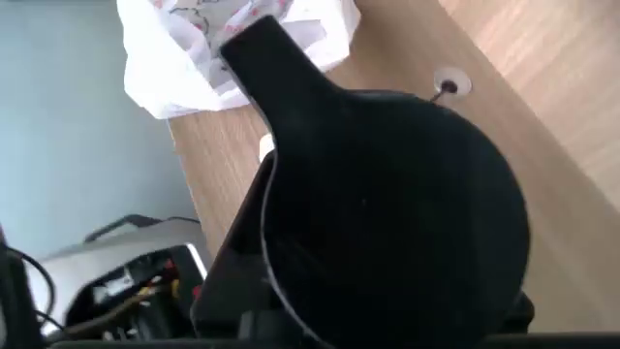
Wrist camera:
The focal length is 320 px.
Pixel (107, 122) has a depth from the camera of 122.6cm.
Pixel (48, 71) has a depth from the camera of 127.2cm.
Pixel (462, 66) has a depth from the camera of 51.9cm.
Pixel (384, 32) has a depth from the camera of 53.4cm.
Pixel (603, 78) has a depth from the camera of 36.7cm.
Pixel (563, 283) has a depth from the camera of 38.5cm.
